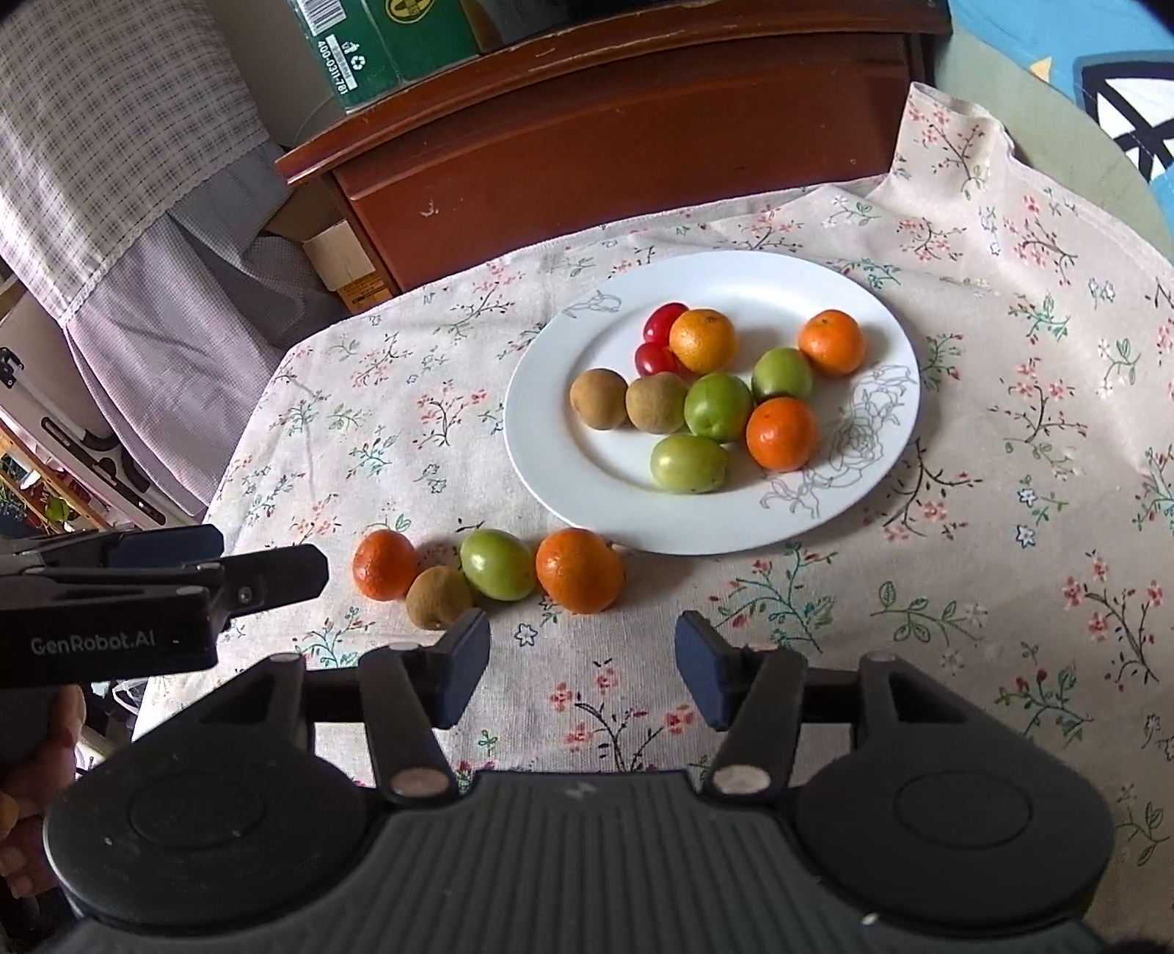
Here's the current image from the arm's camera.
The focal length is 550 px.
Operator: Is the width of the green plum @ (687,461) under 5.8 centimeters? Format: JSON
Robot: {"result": true}
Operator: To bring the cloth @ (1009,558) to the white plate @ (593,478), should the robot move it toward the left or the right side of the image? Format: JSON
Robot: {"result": "left"}
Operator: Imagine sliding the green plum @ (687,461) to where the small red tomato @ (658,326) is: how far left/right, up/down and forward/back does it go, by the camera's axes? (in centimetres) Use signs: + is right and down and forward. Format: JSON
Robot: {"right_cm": -0.2, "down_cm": -7.3, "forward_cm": 5.8}
